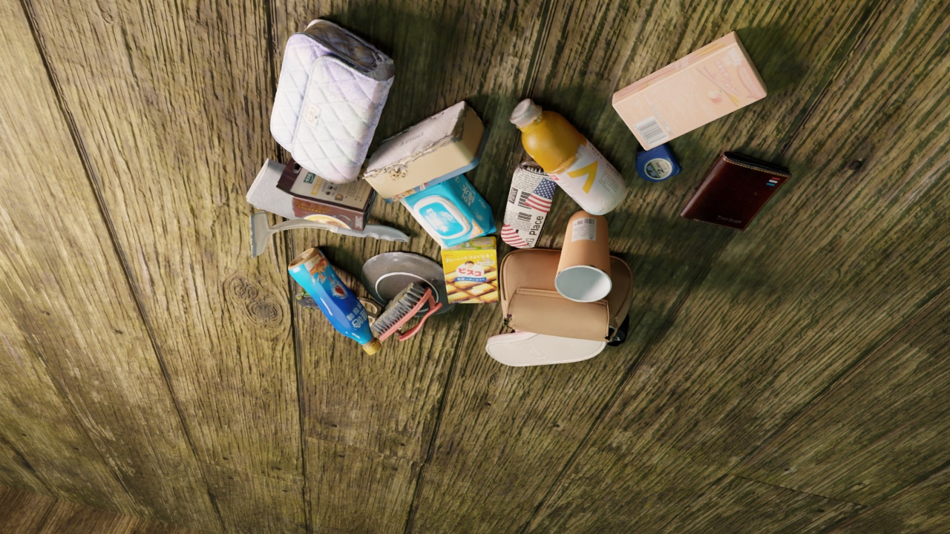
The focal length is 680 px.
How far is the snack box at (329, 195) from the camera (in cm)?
97.1
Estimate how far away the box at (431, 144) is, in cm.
91.1
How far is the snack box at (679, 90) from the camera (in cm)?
81.5
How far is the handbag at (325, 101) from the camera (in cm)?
87.9
